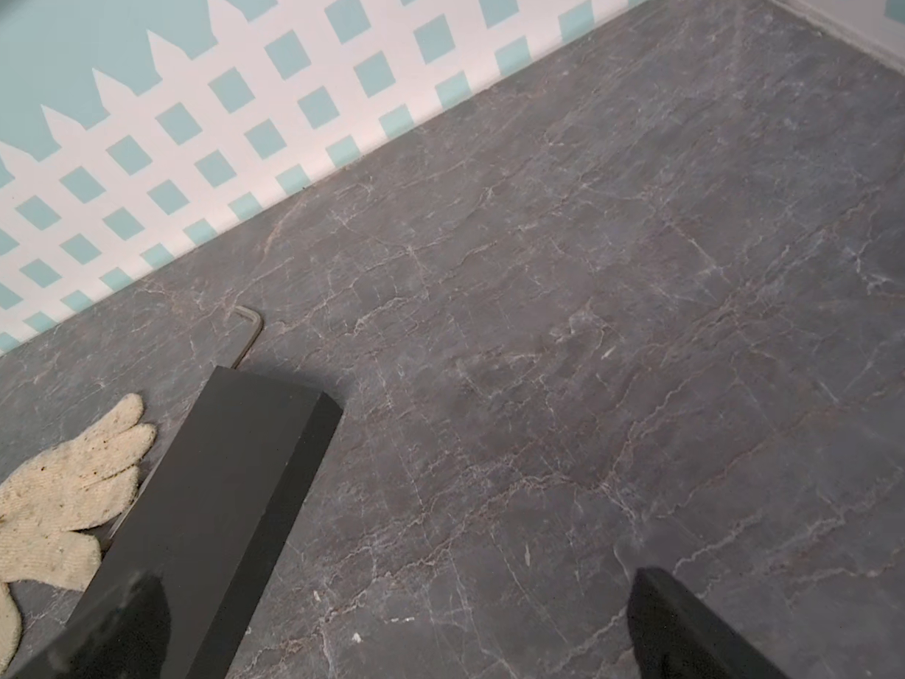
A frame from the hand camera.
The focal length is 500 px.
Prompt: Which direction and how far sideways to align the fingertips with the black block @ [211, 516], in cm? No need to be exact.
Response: Left 10 cm

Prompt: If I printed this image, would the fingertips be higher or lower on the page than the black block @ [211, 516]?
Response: Lower

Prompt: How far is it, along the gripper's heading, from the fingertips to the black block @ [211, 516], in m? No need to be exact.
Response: About 0.13 m

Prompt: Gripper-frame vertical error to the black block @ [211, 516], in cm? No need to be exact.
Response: Down 12 cm

